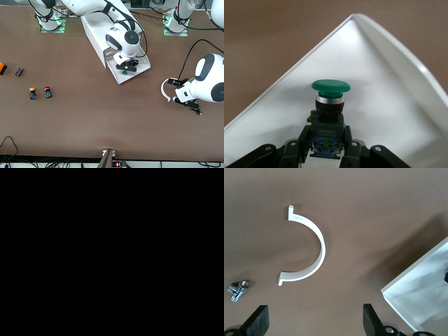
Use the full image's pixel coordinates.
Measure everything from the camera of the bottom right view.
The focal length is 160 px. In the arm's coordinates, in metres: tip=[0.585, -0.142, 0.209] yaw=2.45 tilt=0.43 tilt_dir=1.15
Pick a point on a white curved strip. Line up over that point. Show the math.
White curved strip: at (323, 249)
Spot straight below the gripper: (309, 228)
Offset right in the image ≈ 0.027 m
Offset up in the image ≈ -0.045 m
Image right, in the arm's axes = (cos(yaw), sin(yaw)) = (cos(2.45), sin(2.45)) = (-0.770, 0.638)
Image up, in the arm's axes = (-sin(yaw), cos(yaw)) = (-0.638, -0.770)
Move = offset right · image right + offset up · image up = 0.027 · (-0.770, 0.638) + (-0.045) · (-0.638, -0.770) = (0.008, 0.052) m
New position = tip + move = (0.585, -0.142) + (0.008, 0.052) = (0.593, -0.090) m
Distance to move = √(0.008² + 0.052²) = 0.053 m
Lined up to begin with (within 0.02 m)? 0.053 ≥ 0.02, so no
